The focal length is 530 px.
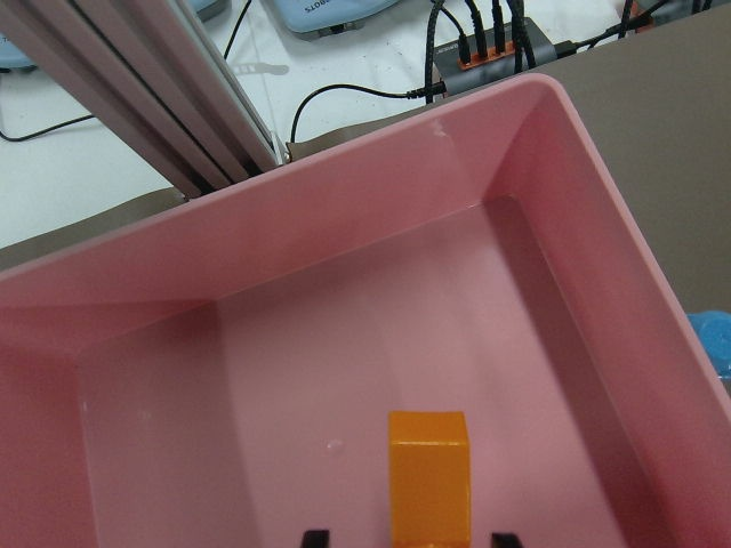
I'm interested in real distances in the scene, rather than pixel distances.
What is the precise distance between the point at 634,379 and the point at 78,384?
0.32 m

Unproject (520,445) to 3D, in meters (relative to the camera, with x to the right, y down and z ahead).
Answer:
(0.082, 0.093, 0.283)

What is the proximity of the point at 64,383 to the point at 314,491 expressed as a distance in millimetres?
171

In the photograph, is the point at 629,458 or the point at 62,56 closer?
the point at 62,56

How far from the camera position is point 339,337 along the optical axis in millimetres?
317

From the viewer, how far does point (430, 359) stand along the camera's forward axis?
0.30m

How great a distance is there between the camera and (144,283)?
294 mm

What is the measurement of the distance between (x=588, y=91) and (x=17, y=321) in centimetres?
36.8

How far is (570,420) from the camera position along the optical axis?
0.28 m

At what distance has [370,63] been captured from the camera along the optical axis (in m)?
0.50

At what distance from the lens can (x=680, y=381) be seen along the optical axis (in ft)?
0.68

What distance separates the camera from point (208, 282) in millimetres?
315

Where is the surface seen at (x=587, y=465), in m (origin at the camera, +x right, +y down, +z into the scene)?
(0.115, 0.101, 0.275)

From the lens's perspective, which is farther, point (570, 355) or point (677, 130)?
point (677, 130)

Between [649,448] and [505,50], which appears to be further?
[505,50]

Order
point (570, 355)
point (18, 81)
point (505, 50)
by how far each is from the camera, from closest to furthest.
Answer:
point (570, 355) → point (505, 50) → point (18, 81)

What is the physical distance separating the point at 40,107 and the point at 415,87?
39.8cm

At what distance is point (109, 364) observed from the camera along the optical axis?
1.108 ft

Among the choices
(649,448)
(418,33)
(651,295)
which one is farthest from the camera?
(418,33)

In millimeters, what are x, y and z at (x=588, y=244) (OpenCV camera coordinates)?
(106, -13, 252)

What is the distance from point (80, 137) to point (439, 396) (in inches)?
18.12

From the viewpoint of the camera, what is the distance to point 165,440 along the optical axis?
1.040ft

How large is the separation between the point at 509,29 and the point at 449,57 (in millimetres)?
54
